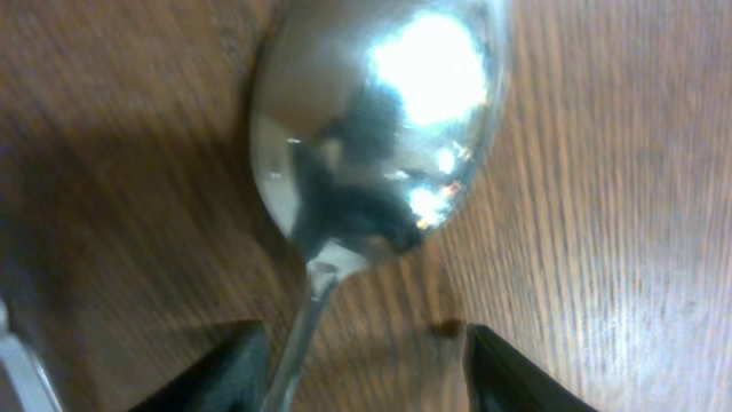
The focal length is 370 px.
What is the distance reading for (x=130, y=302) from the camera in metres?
0.089

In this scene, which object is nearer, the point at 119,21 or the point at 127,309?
the point at 119,21

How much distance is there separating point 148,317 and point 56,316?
22mm

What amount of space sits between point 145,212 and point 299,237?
35 millimetres

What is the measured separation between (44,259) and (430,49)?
0.309 ft

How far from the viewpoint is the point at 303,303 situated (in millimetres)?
92

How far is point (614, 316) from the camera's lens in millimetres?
100

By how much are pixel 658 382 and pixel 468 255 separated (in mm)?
81

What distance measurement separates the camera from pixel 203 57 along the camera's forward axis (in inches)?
2.67

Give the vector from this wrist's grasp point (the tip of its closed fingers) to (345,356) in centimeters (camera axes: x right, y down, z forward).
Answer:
(-0.4, 0.6, 0.5)

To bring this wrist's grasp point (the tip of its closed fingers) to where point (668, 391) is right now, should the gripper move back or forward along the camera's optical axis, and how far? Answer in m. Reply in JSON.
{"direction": "forward", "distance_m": 0.020}

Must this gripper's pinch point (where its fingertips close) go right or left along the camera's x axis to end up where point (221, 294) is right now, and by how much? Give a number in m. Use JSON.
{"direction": "left", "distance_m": 0.034}

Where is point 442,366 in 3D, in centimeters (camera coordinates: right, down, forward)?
(2.2, 4.6, 10.4)

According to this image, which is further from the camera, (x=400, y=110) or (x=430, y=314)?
(x=430, y=314)

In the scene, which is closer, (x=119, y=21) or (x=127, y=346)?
(x=119, y=21)

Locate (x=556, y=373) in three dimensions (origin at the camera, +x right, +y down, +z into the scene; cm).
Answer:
(5.7, 5.0, 10.8)

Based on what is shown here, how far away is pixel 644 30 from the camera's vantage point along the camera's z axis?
0.232 feet

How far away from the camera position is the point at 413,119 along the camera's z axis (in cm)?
6.8

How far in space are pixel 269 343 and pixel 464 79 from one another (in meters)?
0.079

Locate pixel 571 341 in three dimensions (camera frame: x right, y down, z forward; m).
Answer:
(0.058, 0.038, 0.103)

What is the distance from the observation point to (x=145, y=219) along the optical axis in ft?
0.264

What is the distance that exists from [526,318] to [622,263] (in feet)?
0.090

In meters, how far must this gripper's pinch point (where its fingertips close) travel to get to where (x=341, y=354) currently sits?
0.009

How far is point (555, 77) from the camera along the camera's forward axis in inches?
2.88

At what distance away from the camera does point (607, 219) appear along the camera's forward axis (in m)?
0.087
